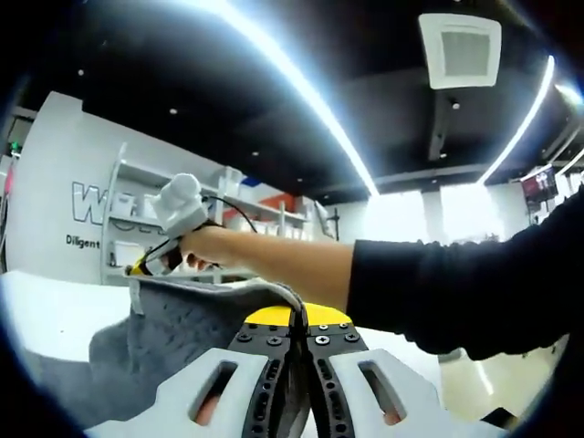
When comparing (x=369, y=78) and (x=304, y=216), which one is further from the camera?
(x=304, y=216)

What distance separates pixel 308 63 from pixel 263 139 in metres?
1.543

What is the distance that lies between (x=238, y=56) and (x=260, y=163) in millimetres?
2405

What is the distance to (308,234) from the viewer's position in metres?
5.079

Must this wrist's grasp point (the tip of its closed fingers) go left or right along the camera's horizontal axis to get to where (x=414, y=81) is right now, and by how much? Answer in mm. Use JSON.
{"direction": "right", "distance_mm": 1498}

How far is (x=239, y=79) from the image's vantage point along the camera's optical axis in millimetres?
1739

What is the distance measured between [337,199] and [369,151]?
2603mm

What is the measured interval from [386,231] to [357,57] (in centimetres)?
476.4

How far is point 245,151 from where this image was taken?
3228mm

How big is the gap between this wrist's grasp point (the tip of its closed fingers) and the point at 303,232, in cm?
457.9

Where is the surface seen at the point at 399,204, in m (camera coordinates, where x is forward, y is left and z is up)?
(5.159, -3.081, 0.401)

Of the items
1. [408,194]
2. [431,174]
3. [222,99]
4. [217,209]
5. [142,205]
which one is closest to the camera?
[142,205]

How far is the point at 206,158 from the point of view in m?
3.119

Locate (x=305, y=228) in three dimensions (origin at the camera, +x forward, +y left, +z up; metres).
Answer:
(5.286, -0.272, -0.277)

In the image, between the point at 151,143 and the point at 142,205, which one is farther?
the point at 151,143

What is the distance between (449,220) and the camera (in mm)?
4208

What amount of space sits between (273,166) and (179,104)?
2331 millimetres

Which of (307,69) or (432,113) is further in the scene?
(432,113)

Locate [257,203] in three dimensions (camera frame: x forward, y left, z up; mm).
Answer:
(3288, 643, 248)

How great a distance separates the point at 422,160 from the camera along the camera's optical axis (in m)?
3.612

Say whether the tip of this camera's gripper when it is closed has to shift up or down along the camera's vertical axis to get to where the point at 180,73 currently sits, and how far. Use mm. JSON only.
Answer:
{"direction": "up", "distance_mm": 1657}

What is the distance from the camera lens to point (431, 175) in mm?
4289

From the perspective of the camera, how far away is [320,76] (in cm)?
183.5

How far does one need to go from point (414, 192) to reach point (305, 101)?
443.8 cm

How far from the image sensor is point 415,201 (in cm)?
489.1

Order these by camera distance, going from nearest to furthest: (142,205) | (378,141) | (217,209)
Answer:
(142,205)
(217,209)
(378,141)

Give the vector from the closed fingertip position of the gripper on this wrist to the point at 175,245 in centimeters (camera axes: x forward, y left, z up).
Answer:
(13.0, 18.0, 0.8)
